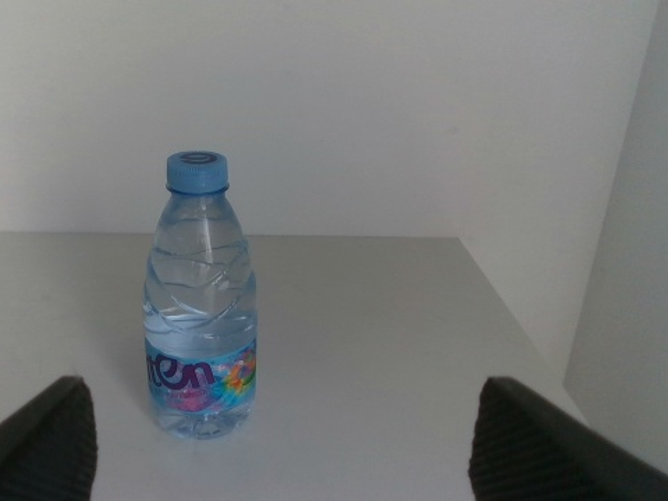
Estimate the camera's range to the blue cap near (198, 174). Somewhere near 32.0 centimetres.
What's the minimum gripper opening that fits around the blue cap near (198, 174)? It's about 3.0 centimetres across.
